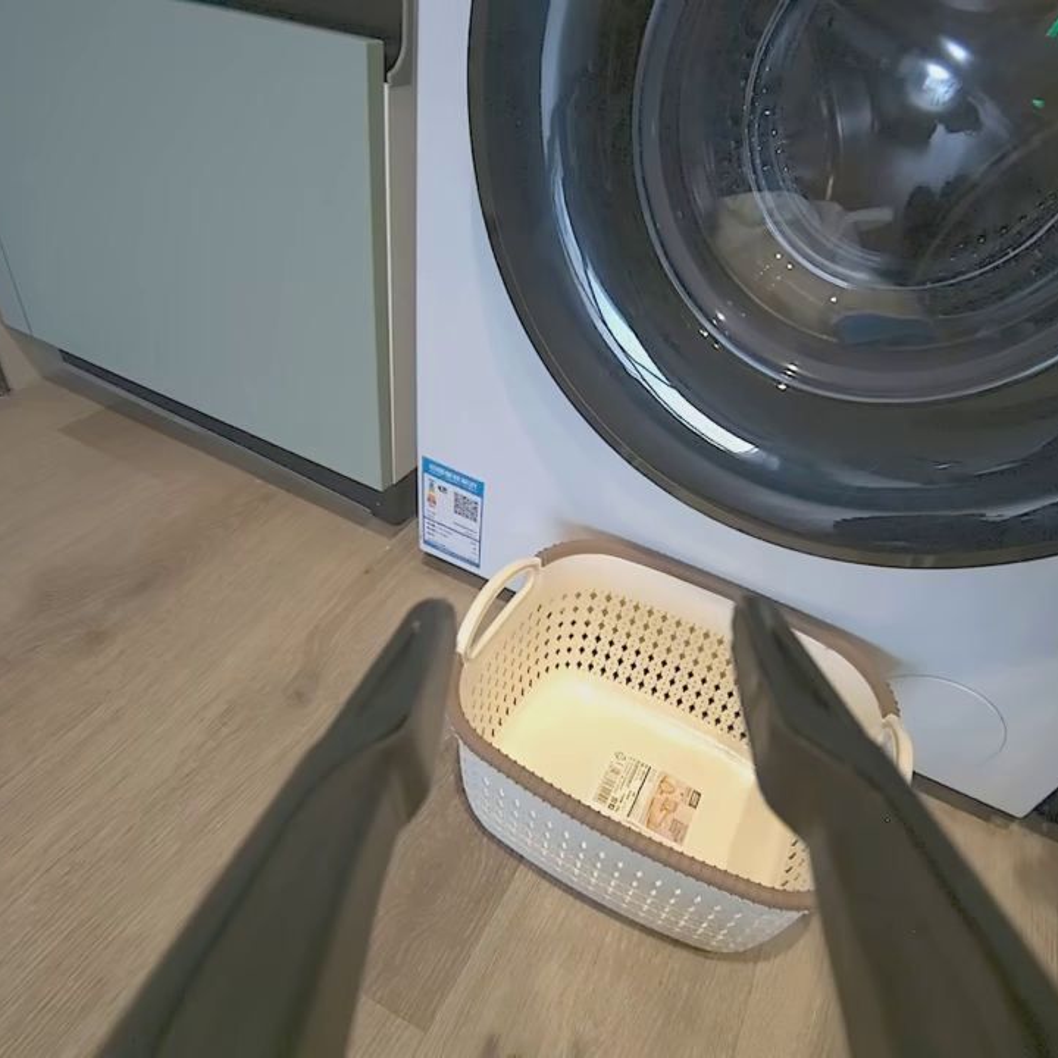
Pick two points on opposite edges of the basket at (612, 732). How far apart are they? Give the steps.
Real span ≈ 27.7 cm
Edge pixels: (564, 546), (664, 933)
Span in the image = √((664 - 564)² + (933 - 546)²) = 400 px
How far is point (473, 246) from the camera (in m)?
0.493
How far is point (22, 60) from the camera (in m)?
0.571
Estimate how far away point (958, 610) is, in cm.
48.3
